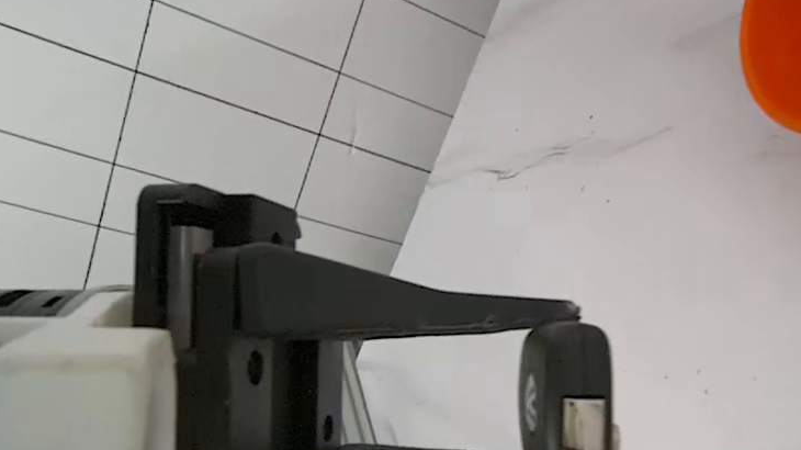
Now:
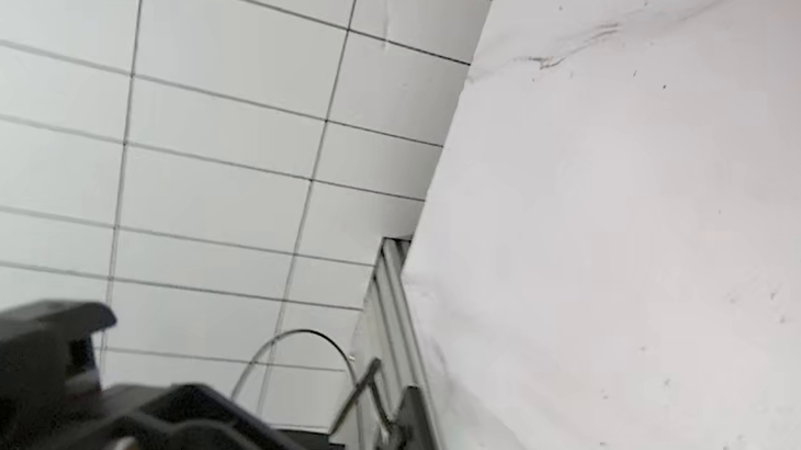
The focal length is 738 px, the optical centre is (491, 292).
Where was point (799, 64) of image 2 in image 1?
[716, 189]
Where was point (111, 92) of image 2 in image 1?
[91, 179]
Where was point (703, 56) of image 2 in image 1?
[640, 178]
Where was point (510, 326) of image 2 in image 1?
[466, 406]
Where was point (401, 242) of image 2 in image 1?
hidden
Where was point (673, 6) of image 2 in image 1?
[615, 136]
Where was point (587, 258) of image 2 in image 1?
hidden
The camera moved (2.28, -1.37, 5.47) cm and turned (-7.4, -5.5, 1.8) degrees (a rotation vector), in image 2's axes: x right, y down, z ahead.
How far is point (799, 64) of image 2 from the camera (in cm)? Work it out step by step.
Match in image 1: (716, 189)
Lens distortion: small, but non-square pixels can throw off triangulation
Estimated depth ≈ 28.7 cm
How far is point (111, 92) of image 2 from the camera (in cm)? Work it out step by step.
Match in image 1: (91, 179)
Lens distortion: small, but non-square pixels can throw off triangulation
Estimated depth ≈ 63.9 cm
